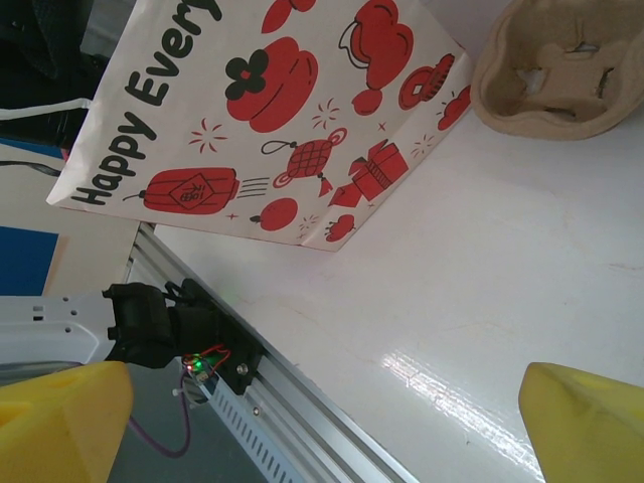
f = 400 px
d_depth(the surface at <534, 50>, the surface at <203, 126>):
7.1 cm
d_depth(the surface at <538, 356>, the surface at <372, 43>):
3.6 cm
Euclidean distance the surface at <203, 126> to the surface at <374, 65>:
11.6 cm
